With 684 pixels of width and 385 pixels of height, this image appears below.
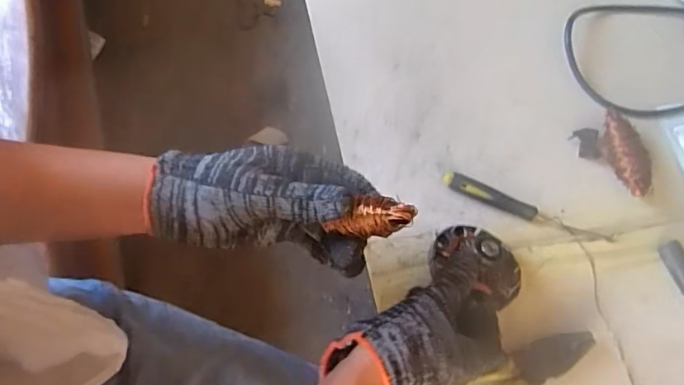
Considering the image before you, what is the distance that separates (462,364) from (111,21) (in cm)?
90.9

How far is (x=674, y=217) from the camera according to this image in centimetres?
48.8

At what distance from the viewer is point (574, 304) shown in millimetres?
463

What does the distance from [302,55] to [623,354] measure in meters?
0.796

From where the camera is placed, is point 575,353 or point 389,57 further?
point 389,57

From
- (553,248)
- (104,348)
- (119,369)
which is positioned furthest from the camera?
(553,248)

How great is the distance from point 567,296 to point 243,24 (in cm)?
79.9

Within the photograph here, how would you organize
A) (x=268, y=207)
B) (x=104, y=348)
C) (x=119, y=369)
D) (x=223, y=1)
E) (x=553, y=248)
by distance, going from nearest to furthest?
(x=268, y=207) < (x=104, y=348) < (x=119, y=369) < (x=553, y=248) < (x=223, y=1)

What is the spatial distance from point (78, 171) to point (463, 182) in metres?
0.311

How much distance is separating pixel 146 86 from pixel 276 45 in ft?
0.870

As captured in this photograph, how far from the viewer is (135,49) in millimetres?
1004

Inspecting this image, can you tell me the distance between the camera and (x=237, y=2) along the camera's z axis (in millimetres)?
1025

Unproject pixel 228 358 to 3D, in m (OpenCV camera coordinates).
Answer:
(-0.103, 0.151, 0.478)

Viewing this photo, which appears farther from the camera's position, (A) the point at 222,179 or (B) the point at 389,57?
(B) the point at 389,57

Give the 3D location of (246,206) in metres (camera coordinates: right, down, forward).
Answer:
(-0.059, 0.009, 0.326)

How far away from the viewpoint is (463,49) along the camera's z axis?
52.1cm

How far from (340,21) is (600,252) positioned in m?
0.328

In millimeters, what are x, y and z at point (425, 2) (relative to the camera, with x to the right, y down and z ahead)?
(85, -193, 539)

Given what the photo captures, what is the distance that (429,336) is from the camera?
0.358 metres

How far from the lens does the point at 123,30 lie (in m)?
0.990

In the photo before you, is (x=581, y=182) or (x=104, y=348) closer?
(x=104, y=348)

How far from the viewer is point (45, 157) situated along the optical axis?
350 millimetres

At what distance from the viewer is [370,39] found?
1.718 ft
